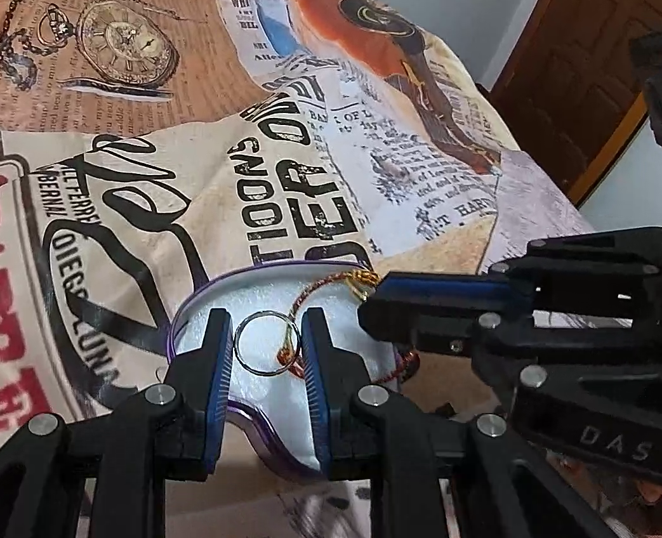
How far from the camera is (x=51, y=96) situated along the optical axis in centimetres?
26.8

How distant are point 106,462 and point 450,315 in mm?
104

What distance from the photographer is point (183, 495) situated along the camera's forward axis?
0.443 feet

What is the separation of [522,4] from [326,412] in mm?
2362

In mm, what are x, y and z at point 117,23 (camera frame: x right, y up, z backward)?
(-236, 279, -329)

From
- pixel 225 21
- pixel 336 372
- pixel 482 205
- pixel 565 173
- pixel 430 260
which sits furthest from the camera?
pixel 565 173

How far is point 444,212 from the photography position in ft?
0.863

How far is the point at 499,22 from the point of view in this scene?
5.509ft

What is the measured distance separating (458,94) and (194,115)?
409 mm

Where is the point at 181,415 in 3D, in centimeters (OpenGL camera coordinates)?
(-3.1, -3.3, -7.6)

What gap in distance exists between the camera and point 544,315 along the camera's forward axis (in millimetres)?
229

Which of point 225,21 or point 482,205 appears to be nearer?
point 482,205

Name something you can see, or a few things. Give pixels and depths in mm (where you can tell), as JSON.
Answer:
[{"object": "newspaper-print spread", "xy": [114, 170], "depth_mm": 229}, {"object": "heart-shaped purple box", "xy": [199, 315]}, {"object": "silver ring", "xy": [263, 352]}]

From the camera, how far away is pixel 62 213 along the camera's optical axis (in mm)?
173

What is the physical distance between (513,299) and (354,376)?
6.7 cm

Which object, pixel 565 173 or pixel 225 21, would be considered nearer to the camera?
pixel 225 21

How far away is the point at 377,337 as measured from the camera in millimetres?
137

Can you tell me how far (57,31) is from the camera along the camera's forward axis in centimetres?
26.9
